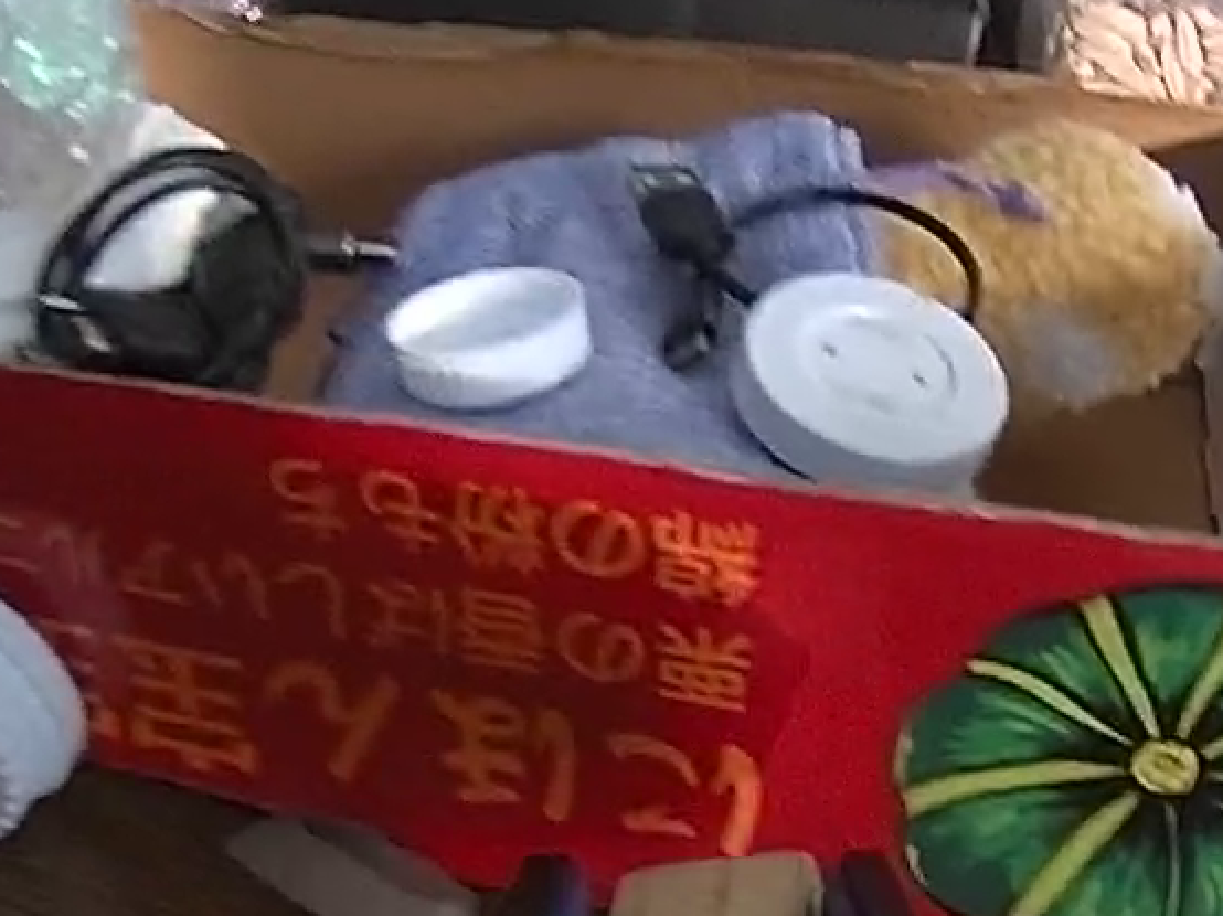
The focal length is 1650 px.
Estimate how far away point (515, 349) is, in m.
0.235
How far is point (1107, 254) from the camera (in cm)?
29.7
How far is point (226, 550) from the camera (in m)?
0.199
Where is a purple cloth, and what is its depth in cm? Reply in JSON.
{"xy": [535, 215], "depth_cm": 30.6}
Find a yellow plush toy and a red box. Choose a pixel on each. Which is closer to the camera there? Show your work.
Yellow plush toy: at (1111, 283), depth ≈ 29.7 cm
Red box: at (1146, 711), depth ≈ 18.1 cm
Depths: 18.1 < 29.7
Answer: red box
